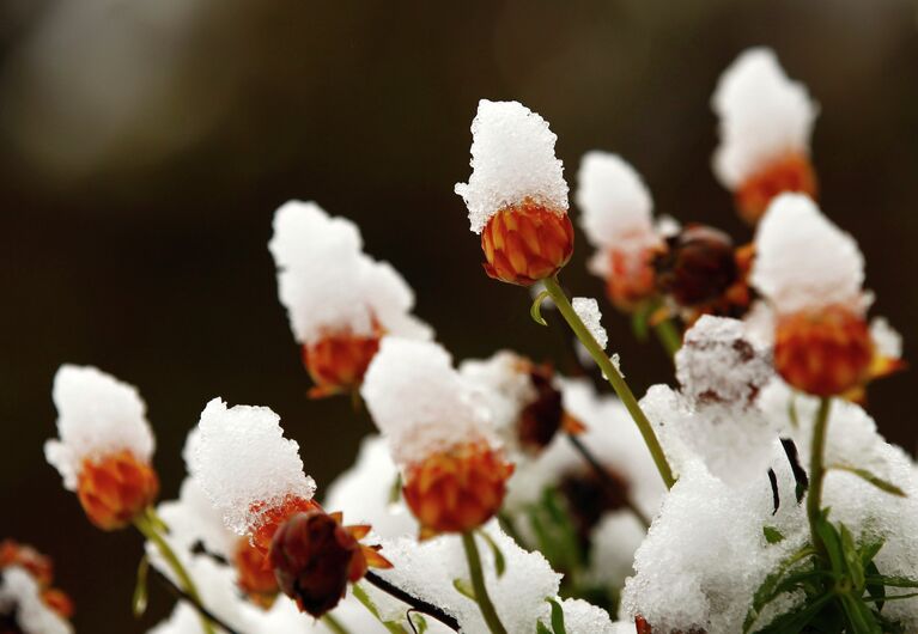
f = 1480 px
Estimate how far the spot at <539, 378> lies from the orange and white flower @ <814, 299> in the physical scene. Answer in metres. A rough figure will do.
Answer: 0.20 metres
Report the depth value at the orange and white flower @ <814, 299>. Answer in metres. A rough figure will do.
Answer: 0.27 metres
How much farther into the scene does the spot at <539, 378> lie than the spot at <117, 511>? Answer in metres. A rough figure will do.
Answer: 0.07 metres
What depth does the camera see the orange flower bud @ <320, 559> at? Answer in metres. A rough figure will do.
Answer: 0.30 metres
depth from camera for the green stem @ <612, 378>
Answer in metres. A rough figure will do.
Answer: 0.32 metres
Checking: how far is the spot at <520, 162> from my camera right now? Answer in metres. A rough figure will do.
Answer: 0.33 metres
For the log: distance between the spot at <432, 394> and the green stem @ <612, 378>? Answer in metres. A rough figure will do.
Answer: 0.06 metres
